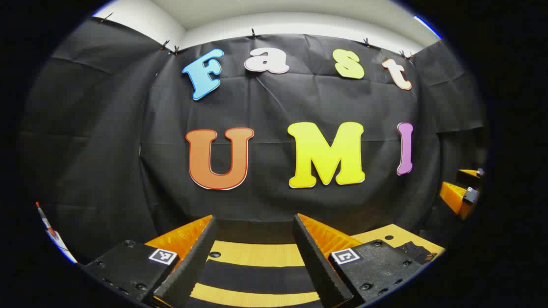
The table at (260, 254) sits 21.5 in from the camera.
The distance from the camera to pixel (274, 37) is 28.5 in.
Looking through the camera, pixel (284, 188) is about 25.4 in away.
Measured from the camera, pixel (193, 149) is 25.1 in away.
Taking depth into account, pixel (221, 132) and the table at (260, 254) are 25.1 in apart.
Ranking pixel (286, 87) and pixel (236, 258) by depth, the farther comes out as pixel (286, 87).
